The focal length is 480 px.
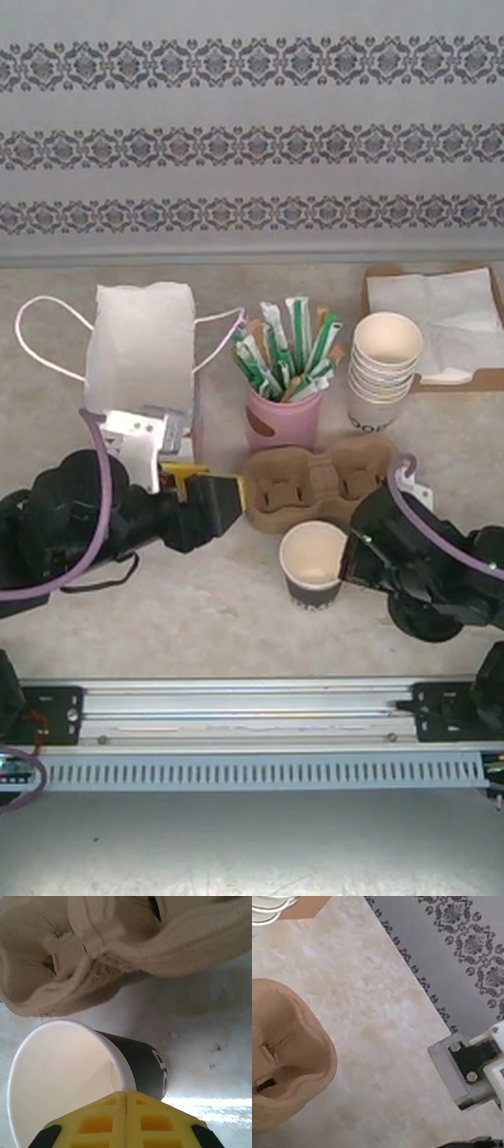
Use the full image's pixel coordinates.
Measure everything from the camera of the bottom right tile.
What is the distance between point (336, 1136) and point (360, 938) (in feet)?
1.07

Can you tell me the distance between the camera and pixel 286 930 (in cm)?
59.3

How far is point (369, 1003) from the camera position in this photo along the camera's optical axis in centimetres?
62.5

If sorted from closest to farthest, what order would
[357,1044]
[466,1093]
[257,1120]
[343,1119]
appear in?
1. [466,1093]
2. [257,1120]
3. [343,1119]
4. [357,1044]

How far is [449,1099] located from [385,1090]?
11.2 cm

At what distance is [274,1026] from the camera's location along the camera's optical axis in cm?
39.9

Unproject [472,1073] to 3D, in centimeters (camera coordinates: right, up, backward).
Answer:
(5.1, -2.8, -26.8)

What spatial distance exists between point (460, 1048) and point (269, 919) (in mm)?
213

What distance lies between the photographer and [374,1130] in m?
0.51

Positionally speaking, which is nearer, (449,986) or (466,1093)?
(466,1093)

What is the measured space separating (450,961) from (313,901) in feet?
0.87

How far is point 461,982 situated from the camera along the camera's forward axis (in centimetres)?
77.5

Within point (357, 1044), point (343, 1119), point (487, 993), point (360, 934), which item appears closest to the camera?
point (343, 1119)

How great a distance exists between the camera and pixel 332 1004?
57.4cm

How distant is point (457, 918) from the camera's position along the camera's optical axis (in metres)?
0.76

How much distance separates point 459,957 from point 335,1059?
0.43m

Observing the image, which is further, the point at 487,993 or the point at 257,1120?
the point at 487,993

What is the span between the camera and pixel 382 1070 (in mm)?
570

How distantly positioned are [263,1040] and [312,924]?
273 millimetres

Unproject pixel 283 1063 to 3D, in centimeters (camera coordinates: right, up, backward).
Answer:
(-8.1, -3.5, -40.1)

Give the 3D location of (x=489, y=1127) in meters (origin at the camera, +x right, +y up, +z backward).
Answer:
(0.148, -0.141, -0.652)

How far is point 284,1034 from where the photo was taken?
0.40 m

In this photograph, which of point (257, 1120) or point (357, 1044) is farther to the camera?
point (357, 1044)
